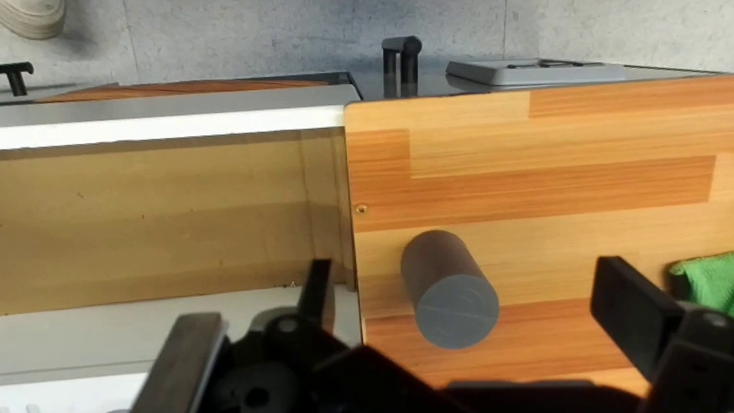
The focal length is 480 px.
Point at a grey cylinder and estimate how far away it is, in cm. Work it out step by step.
Pixel: (453, 296)
Endpoints: (414, 310), (479, 268)
Apparent span = √((479 - 414)² + (310 - 268)²) = 77 px
True span ≈ 3.9 cm
Distance from the camera = focal length × true span / apparent span = 480 × 3.9 / 77 = 24.3 cm
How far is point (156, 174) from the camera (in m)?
0.358
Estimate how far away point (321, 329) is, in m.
0.114
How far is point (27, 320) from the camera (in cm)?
38.6
